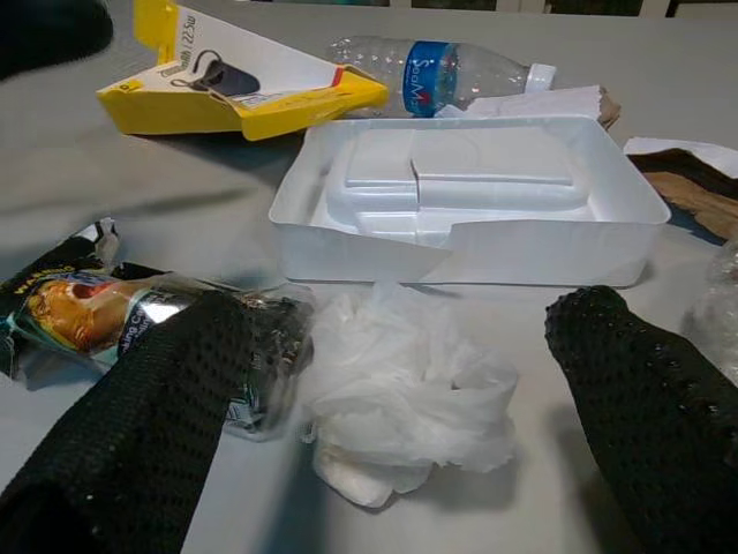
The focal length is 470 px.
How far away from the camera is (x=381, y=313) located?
133 millimetres

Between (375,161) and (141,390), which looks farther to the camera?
(375,161)

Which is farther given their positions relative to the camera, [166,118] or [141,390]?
[166,118]

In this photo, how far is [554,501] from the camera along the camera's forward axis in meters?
0.117

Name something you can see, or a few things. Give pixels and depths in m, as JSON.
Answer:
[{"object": "crumpled white plastic wad", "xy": [403, 386], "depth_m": 0.111}, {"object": "snack wrapper", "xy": [104, 312], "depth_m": 0.141}]

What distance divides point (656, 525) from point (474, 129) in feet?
0.645

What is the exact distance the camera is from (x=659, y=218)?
166 mm

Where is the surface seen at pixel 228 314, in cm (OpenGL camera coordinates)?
(-2.7, -0.8, -8.9)

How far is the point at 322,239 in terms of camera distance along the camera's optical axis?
0.170 m

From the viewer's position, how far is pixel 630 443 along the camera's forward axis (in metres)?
0.073

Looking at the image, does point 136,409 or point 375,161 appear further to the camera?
point 375,161

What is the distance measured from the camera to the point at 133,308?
14.1cm

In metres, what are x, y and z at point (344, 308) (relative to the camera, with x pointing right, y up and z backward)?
(-0.007, -0.010, -0.132)

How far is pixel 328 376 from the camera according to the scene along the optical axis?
115 mm

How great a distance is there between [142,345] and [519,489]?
0.320 ft

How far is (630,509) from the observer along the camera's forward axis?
73 mm

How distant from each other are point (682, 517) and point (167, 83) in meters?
0.342

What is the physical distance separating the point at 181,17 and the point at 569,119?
260 millimetres
